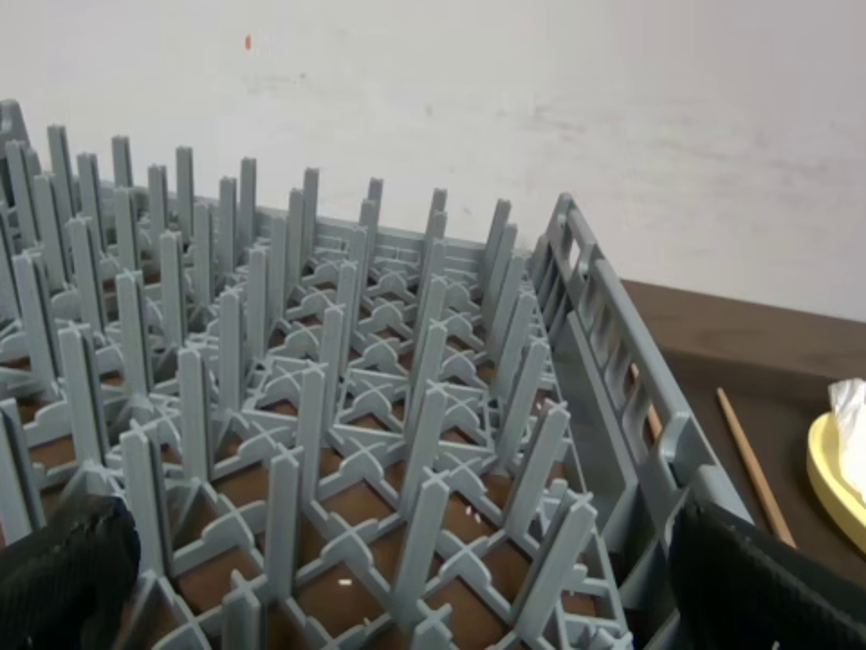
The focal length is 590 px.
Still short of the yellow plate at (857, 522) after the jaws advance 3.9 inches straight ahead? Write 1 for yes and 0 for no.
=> 1
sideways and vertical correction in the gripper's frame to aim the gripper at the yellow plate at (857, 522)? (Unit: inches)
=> 10.2 right, then 6.7 down
